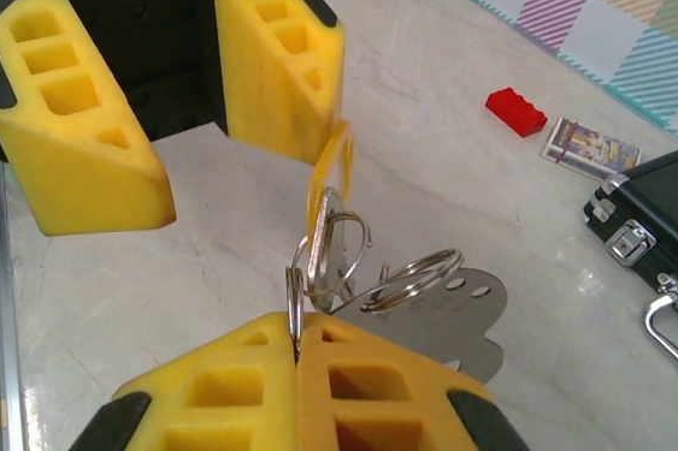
longest side of the red block	0.068m
the red block width (real)	0.037m
the yellow-headed key/the small printed card farther from lens	The small printed card
